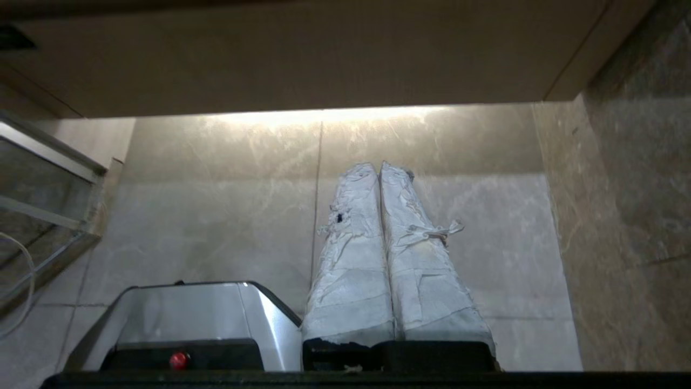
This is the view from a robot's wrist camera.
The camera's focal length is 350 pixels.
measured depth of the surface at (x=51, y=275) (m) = 0.864
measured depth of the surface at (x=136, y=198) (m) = 0.935
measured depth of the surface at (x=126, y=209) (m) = 0.926
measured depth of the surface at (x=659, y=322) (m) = 0.511
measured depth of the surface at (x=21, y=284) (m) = 0.833
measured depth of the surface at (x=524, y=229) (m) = 0.791
